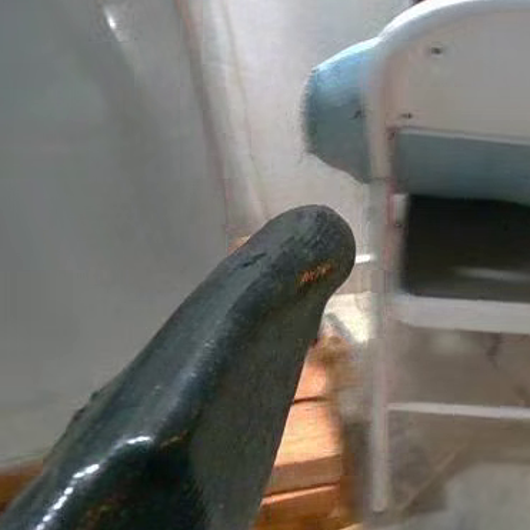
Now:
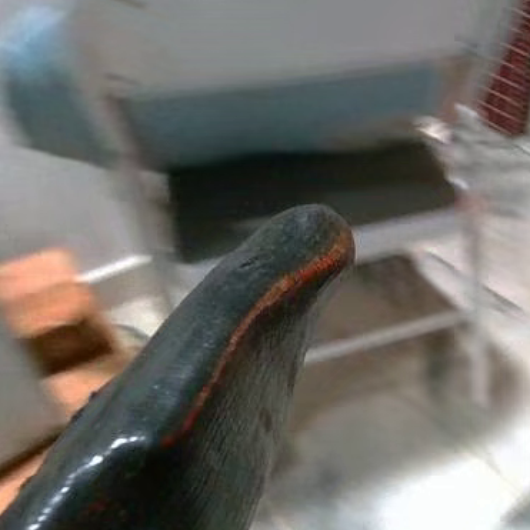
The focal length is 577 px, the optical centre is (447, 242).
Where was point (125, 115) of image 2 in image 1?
[396, 145]
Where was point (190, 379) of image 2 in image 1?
on the gripper
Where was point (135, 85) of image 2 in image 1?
[414, 122]
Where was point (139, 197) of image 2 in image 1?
[383, 215]
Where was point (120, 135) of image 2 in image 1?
[386, 161]
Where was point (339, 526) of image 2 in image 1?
out of view
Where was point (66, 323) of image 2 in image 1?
hidden
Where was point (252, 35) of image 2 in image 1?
out of view
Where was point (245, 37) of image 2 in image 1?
out of view
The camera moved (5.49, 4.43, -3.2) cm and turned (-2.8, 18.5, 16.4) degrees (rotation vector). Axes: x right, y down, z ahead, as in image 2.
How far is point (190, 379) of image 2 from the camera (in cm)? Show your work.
In image 1: it moves with the camera, so can't triangulate
Depth: about 5.9 cm
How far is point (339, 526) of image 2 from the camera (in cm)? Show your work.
In image 1: out of view, so can't triangulate
Depth: about 81.7 cm
